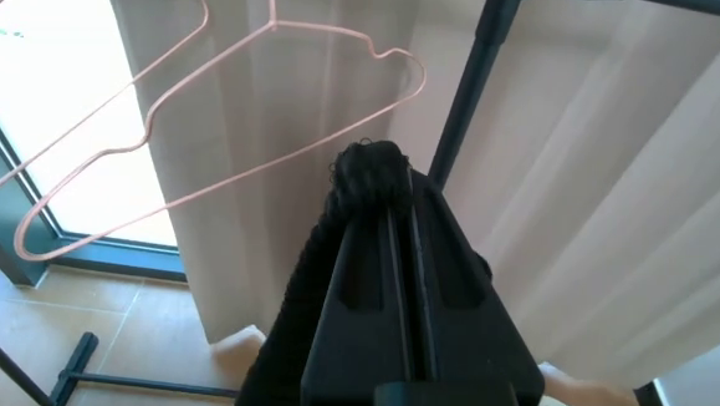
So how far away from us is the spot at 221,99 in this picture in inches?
25.4
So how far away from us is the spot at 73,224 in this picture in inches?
53.0
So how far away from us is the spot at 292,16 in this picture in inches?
20.7
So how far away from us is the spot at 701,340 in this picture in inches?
42.1
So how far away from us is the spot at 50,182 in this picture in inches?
47.8
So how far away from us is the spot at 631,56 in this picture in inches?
21.2
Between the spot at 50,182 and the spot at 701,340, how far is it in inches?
75.3
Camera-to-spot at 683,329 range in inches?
41.3
